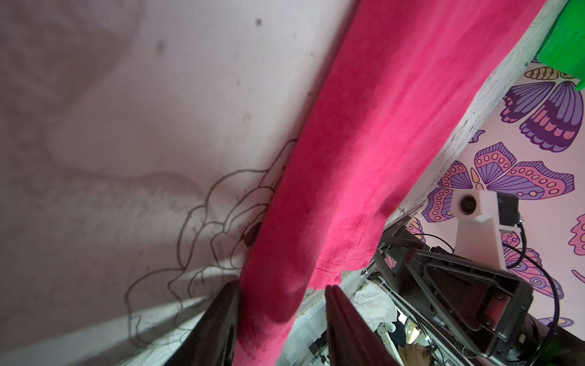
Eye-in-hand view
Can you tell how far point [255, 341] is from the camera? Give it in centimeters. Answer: 9.6cm
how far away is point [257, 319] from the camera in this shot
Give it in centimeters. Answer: 9.3cm
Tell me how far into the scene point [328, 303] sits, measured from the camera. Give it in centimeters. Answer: 8.8cm
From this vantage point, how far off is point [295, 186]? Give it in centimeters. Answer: 7.5cm
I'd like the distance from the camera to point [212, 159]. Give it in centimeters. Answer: 5.3cm
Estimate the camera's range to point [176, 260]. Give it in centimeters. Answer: 6.5cm
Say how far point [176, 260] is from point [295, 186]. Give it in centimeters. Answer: 4.5cm
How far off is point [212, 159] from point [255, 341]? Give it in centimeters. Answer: 8.8cm
